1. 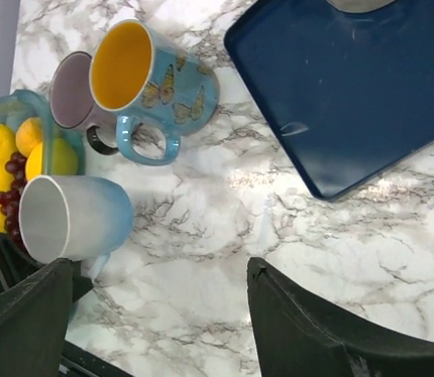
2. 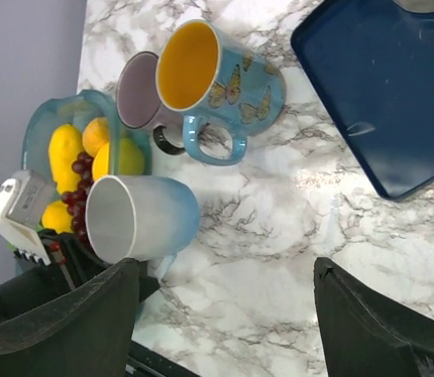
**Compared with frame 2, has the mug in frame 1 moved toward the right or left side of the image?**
Left

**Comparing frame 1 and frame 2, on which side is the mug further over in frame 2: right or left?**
Right

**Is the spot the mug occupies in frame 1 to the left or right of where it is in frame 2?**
Left

